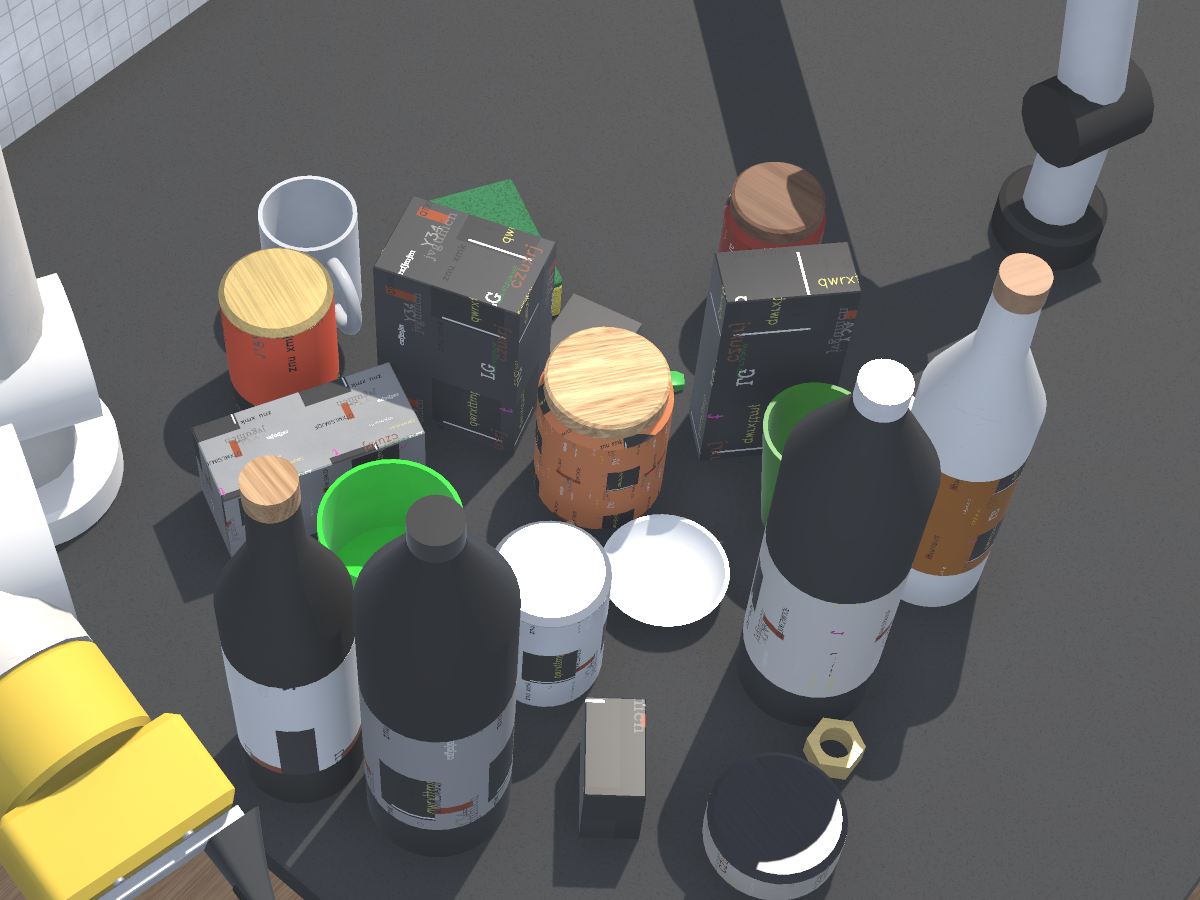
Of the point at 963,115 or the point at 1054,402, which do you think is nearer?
the point at 1054,402

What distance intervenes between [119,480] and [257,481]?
0.370m

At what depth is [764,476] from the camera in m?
1.375

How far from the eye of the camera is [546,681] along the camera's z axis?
1.305m

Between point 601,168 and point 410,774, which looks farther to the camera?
point 601,168

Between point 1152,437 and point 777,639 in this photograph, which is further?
point 1152,437

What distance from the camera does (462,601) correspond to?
3.508 feet

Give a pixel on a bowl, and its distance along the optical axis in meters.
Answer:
[666,570], 1.394 meters

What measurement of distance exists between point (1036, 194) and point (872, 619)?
0.436 m

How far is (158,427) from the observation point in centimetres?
143.9

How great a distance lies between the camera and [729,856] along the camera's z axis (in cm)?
125.3

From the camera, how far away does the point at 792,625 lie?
49.15 inches

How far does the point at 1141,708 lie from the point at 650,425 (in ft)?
1.198

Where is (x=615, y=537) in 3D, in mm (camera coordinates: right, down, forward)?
(10, 57, 1388)

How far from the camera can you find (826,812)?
127.0 cm

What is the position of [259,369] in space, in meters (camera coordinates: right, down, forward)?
(-0.222, -0.053, 1.387)

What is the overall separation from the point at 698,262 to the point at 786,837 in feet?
1.534

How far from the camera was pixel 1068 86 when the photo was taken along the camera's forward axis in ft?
4.736
